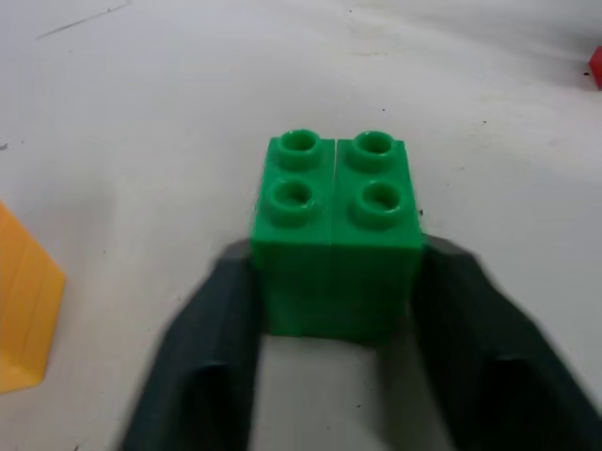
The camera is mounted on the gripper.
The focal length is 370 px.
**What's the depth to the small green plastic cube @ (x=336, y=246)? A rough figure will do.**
0.07 m

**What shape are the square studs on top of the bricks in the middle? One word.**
Round

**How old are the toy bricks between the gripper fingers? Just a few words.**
Can't tell from a photo.

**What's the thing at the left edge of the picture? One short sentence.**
It's a yellow-orange block, partly cut off by the frame.

